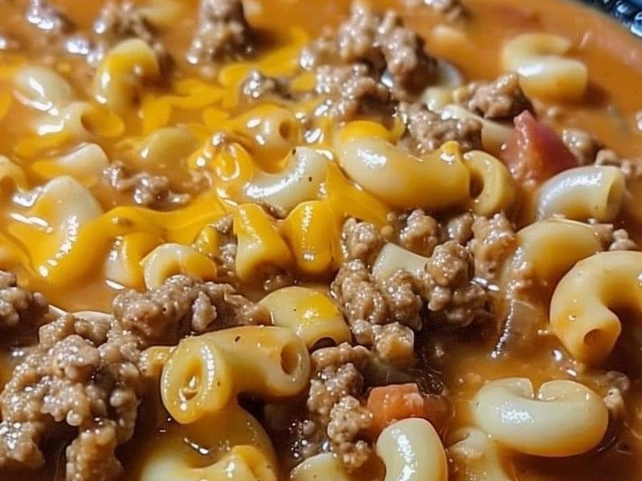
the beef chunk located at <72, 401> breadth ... 2.8 centimeters
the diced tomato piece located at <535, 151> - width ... 1.3 centimeters
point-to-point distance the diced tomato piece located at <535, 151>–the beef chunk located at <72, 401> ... 12.6 centimeters
